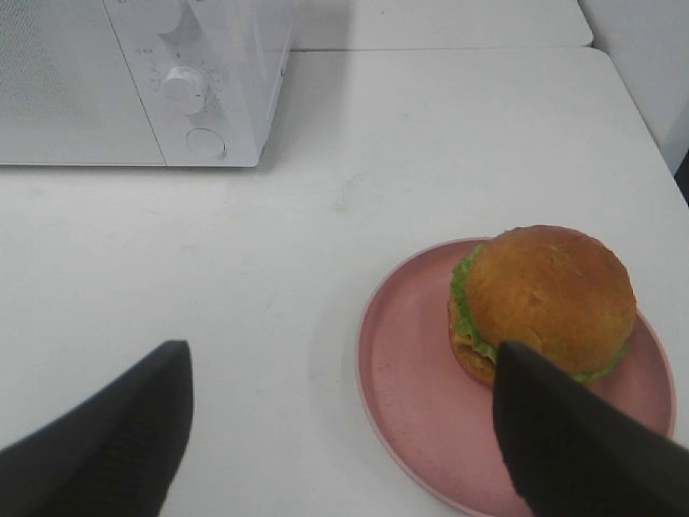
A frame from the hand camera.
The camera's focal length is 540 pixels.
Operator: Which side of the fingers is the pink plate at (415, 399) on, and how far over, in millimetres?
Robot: Estimate: 53 mm to the right.
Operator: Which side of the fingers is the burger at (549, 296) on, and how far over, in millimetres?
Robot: Estimate: 123 mm to the right.
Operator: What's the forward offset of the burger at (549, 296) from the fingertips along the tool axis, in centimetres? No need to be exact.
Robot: Around 18 cm to go.
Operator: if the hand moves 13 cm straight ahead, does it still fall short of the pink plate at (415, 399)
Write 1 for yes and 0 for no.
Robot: 1
